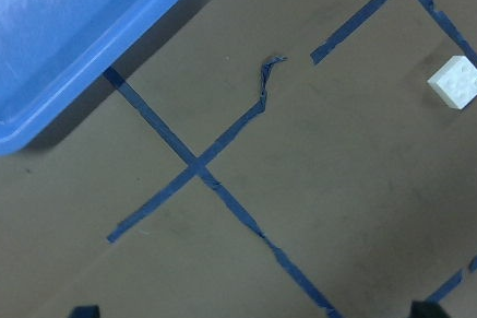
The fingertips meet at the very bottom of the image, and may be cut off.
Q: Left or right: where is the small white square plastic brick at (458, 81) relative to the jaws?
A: Right
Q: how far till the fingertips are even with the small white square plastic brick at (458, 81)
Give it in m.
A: About 0.268 meters
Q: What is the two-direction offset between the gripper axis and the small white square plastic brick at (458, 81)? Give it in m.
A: 0.188 meters to the right, then 0.071 meters up
